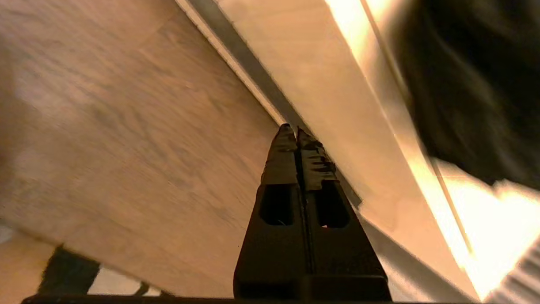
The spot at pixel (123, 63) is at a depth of 0.467 m.
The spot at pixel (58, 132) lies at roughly 0.455 m from the camera.
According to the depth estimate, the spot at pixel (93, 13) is 0.429 m from the camera.
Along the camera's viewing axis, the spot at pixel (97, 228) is 0.527 m out.
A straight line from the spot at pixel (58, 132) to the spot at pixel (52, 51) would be 0.125 m long.
